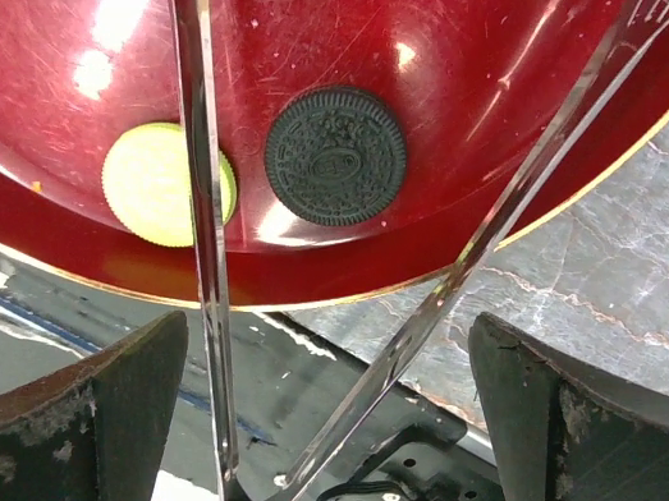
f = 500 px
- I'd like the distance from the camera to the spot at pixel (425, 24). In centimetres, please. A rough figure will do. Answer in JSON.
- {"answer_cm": 15}
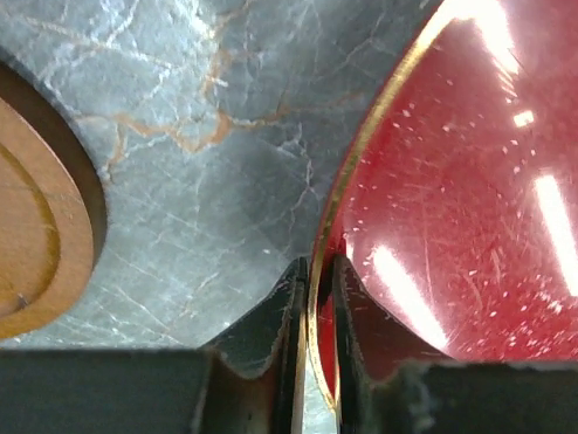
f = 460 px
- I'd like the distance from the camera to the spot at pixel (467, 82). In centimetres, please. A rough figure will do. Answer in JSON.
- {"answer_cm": 11}
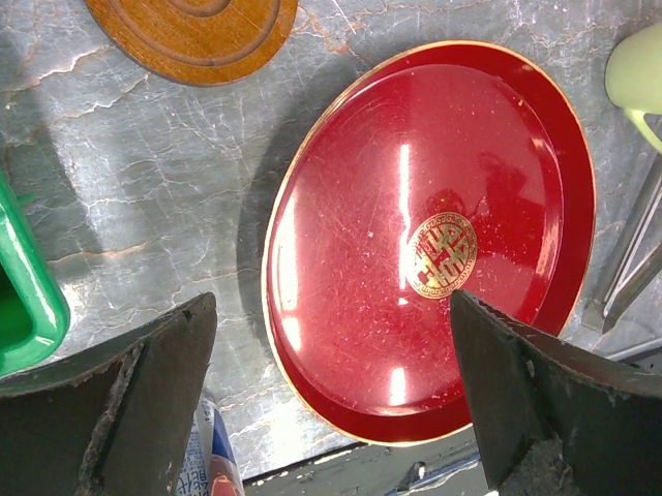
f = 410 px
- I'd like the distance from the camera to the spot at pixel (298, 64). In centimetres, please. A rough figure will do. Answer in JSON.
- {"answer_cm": 24}
